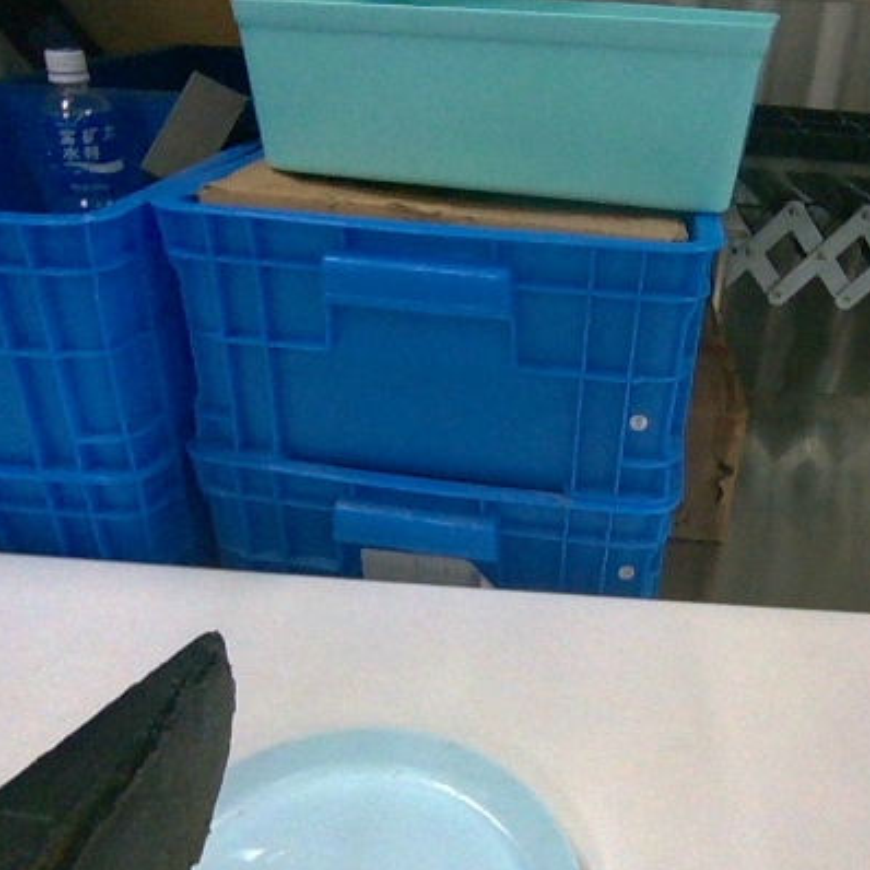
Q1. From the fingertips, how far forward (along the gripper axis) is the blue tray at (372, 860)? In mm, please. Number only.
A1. 157

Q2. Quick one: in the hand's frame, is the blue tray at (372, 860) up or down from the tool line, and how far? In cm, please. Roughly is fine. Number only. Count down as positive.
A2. 25

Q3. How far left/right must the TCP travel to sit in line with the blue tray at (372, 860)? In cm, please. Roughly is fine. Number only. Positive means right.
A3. -7

